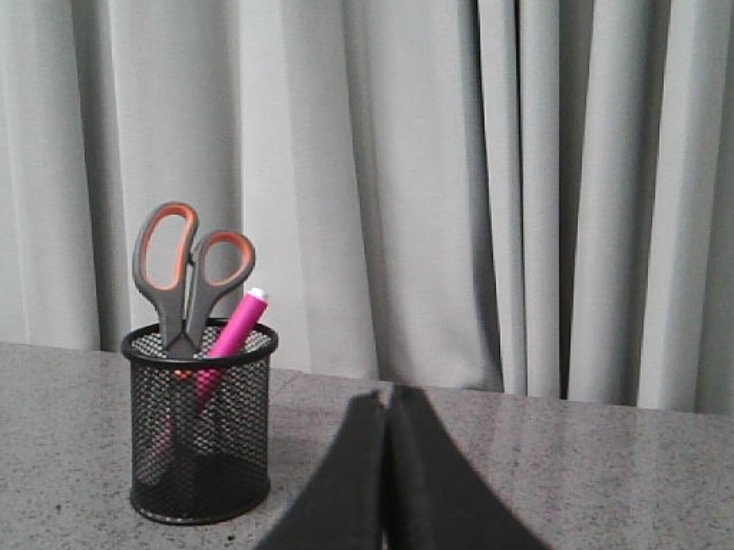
Under 0.61 metres from the camera, the bin? (yes/no)
Don't guess: give "missing" if it isn't shown. yes
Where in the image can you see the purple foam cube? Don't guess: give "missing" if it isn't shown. missing
camera to the surface at [733, 205] distance pls 0.587 metres
How far is the surface at [286, 178] from me, looking through this camera? 0.624 metres
